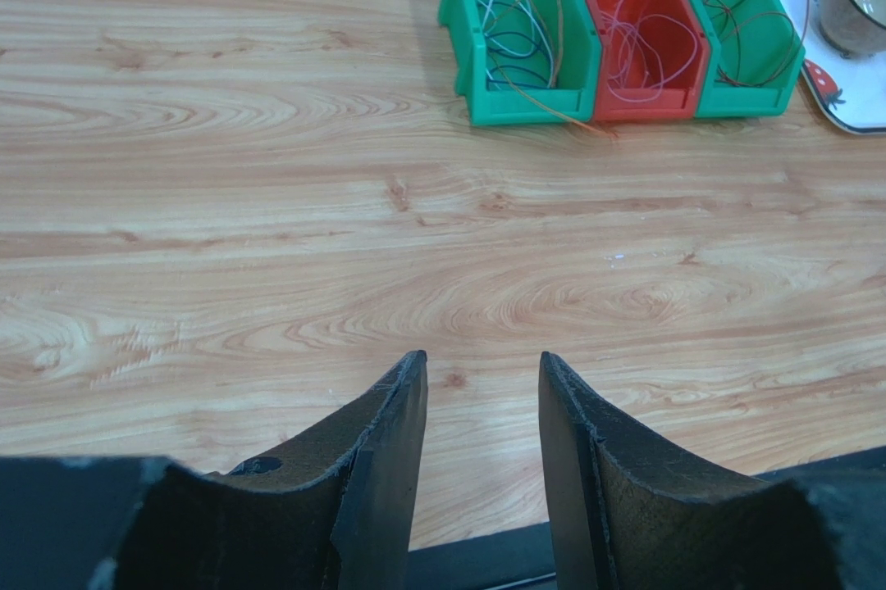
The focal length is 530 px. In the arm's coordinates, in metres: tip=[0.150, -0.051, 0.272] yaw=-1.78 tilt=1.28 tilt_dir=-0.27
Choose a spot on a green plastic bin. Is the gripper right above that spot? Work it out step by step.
Green plastic bin: pixel (498, 107)
Spot straight below the gripper: (403, 462)
Gap right in the picture: about 0.059 m
Gap up in the picture: about 0.308 m
Picture right, in the arm's axes = (cos(yaw), sin(yaw)) = (cos(-1.78), sin(-1.78)) = (-0.208, -0.978)
Picture up, in the arm's axes = (-sin(yaw), cos(yaw)) = (0.978, -0.208)
Move = gap right * picture right + gap up * picture up = 0.059 * (-0.208, -0.978) + 0.308 * (0.978, -0.208) = (0.289, -0.122) m
New position = tip + move = (0.150, -0.051) + (0.289, -0.122) = (0.439, -0.173) m
Distance to move = sqrt(0.289^2 + (-0.122)^2) = 0.314 m
Lined up (within 0.02 m)? 0.314 >= 0.02, so no
